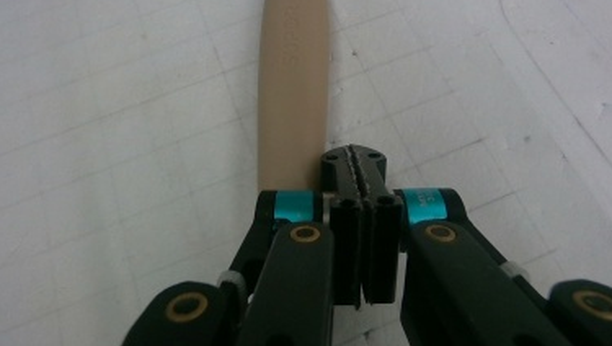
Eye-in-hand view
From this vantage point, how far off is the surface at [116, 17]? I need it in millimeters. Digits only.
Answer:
141
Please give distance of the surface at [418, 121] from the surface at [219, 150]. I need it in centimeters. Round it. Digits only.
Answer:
7
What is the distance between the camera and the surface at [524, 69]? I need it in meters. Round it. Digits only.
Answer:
0.12
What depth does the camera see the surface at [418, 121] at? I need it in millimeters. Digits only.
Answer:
117
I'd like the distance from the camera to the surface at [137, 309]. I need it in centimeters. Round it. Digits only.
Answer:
11
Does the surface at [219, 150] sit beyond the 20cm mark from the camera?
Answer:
no
